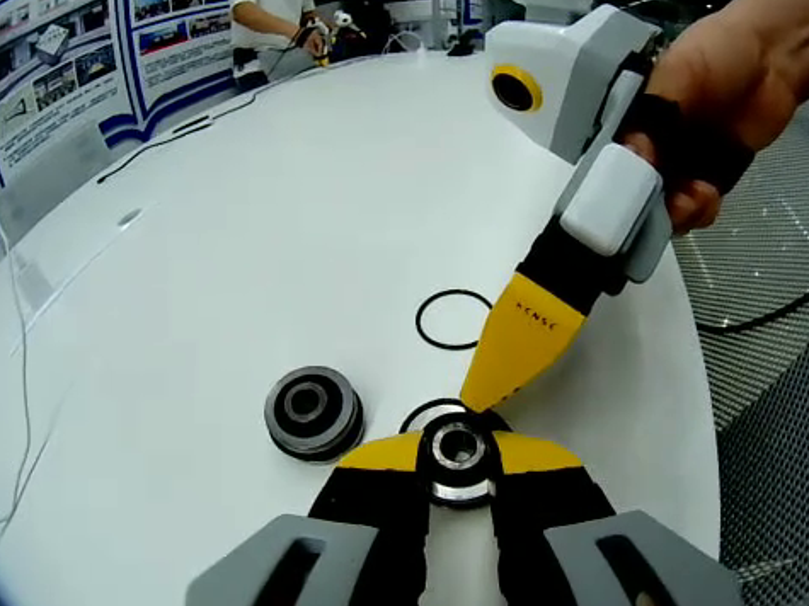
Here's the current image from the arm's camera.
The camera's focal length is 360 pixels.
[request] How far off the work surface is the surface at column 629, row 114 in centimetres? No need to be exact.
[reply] 12
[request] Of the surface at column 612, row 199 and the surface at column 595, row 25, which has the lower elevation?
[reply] surface at column 612, row 199
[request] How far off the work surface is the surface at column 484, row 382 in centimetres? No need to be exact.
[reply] 5
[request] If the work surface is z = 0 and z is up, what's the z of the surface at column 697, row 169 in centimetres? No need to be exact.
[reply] 9
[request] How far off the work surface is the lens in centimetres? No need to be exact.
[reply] 15
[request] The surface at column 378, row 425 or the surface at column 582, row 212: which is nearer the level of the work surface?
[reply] surface at column 378, row 425
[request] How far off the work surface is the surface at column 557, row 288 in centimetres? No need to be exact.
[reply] 7
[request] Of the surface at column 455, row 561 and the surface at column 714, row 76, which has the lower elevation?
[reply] surface at column 455, row 561
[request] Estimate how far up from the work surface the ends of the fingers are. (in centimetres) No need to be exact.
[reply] 3
